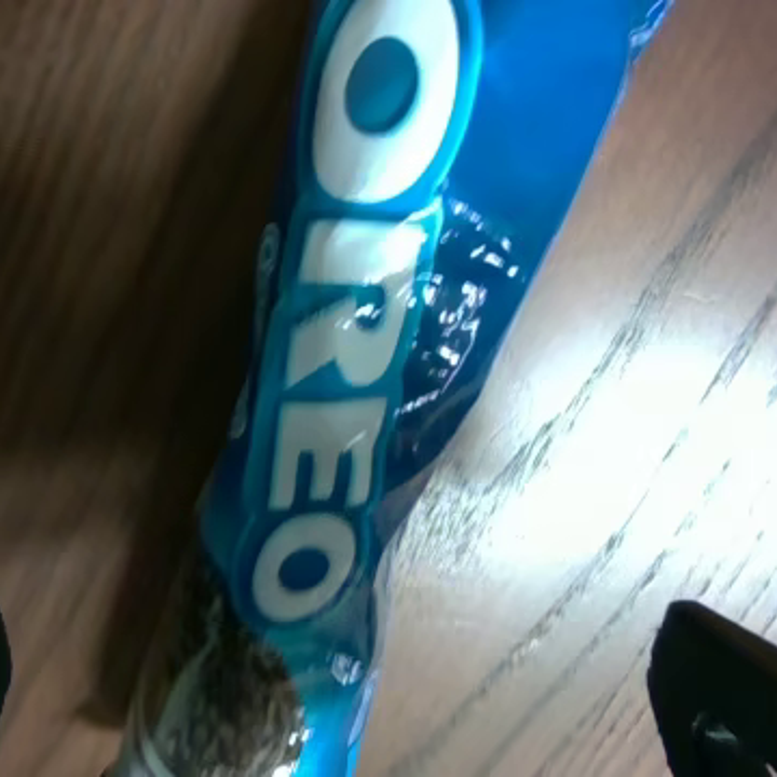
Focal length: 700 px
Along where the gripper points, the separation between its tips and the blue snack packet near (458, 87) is 15 mm.
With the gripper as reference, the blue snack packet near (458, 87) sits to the right.
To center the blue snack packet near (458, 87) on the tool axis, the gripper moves 16 mm to the right and 68 mm up.
